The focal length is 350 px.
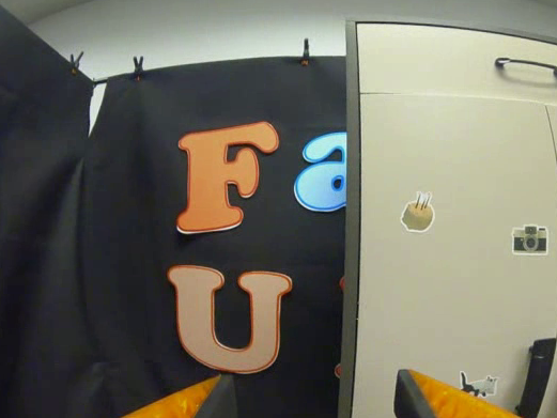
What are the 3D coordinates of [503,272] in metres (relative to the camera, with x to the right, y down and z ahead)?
(0.270, 0.086, 0.343)

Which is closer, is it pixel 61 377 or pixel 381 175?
pixel 381 175

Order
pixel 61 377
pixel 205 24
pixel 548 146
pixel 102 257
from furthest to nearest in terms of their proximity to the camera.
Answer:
pixel 205 24
pixel 102 257
pixel 61 377
pixel 548 146

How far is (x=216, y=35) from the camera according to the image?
3.725 ft

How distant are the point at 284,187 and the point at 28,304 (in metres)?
0.693

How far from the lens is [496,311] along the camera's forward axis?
0.334 meters

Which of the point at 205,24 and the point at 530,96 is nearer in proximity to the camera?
the point at 530,96

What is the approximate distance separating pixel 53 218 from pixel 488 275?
89.1 centimetres

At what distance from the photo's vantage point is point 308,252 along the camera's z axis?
2.506ft

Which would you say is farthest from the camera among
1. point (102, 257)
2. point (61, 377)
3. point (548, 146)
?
point (102, 257)

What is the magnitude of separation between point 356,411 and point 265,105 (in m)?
0.859

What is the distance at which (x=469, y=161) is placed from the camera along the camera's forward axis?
381 mm

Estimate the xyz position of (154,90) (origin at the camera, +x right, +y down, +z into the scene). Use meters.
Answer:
(-0.394, -0.419, 0.962)

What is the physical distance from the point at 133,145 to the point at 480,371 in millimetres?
988

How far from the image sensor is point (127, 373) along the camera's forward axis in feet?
2.436

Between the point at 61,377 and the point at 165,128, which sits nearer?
the point at 61,377

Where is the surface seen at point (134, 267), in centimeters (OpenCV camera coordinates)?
(-37.7, 16.8, 82.0)

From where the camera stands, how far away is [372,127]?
1.368ft

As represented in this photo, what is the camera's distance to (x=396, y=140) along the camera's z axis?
0.407 m

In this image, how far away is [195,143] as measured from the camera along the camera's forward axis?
35.19 inches

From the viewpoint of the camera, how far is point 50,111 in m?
0.730

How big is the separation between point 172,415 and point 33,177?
802mm

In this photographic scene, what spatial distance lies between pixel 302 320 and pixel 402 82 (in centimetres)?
58.8
